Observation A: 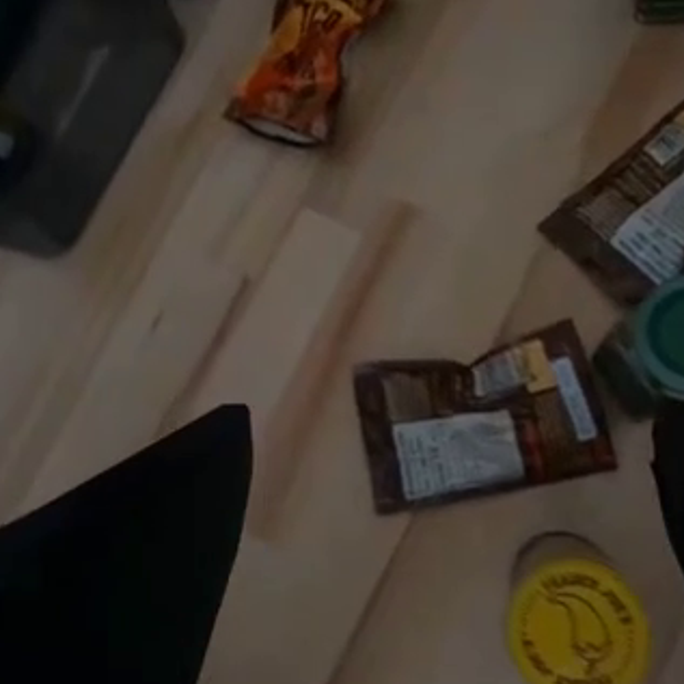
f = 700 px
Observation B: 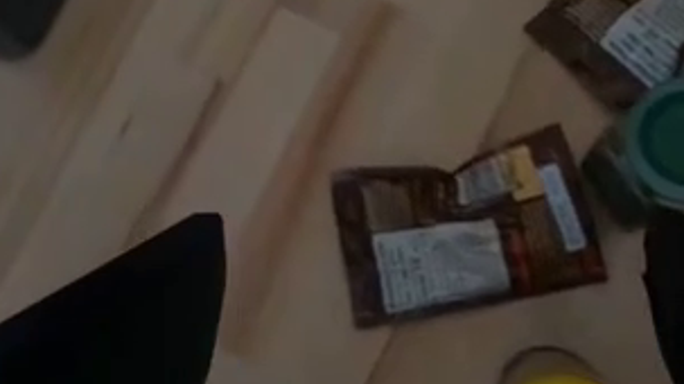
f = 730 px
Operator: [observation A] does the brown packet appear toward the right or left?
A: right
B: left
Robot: A
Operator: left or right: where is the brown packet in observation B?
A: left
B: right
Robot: B
